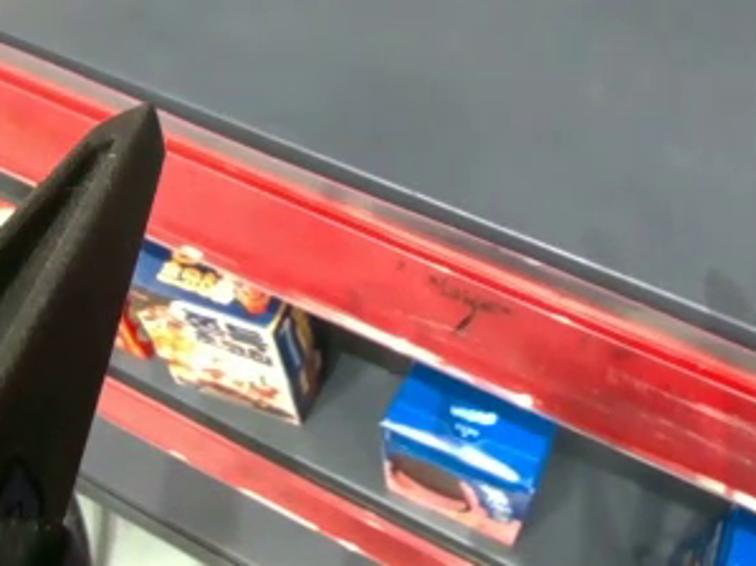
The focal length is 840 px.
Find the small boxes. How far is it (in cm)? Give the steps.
Pixel: (469, 440)
Endpoints: (386, 419), (540, 489)
Apparent size = √((540 - 386)² + (489 - 419)²) = 169 px
Real size ≈ 8.8 cm
Depth = focal length · real size / apparent size = 840 · 8.8 / 169 = 43.7 cm
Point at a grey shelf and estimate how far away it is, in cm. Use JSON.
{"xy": [635, 8], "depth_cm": 31.9}
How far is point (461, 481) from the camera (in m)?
0.458
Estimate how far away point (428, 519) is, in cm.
51.3
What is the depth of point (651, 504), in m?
0.532
